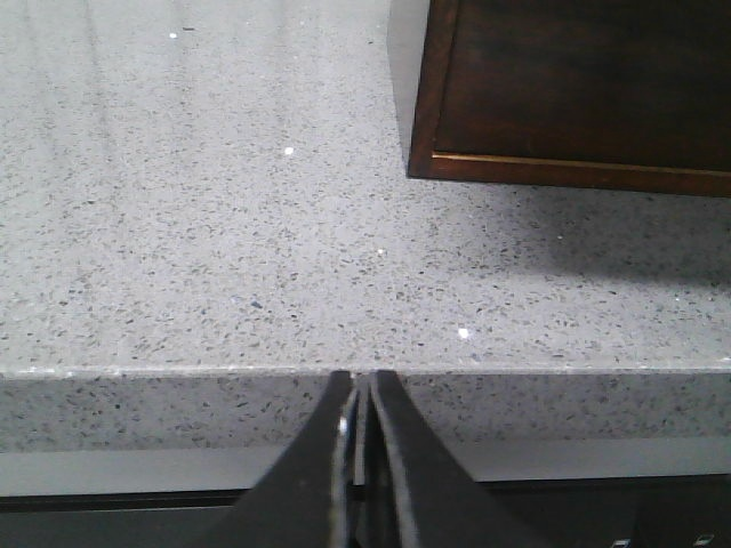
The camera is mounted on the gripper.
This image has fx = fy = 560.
Q: From where the camera stands, is point (270, 184) or point (326, 103) closer?
A: Point (270, 184).
Q: Checking: how far is point (364, 136) from point (490, 514)? Round it. Spell it out.
A: Twenty-nine centimetres.
Q: Along the viewing direction, how far away is point (291, 188)? Round it. Spell it out.
A: Twenty-eight centimetres.
Q: Measure the straight-line distance from point (296, 72) to point (291, 188). Round it. Spell it out.
A: Seventeen centimetres.
Q: does point (490, 514) sit closer to the lens than point (448, 170) does
Answer yes or no.
A: Yes.
Q: Point (296, 72) and point (364, 136): which is further from the camera?
A: Point (296, 72).
Q: What is the distance between point (270, 184) and point (448, 170), measured point to point? Round it. Spell it out.
A: Nine centimetres.
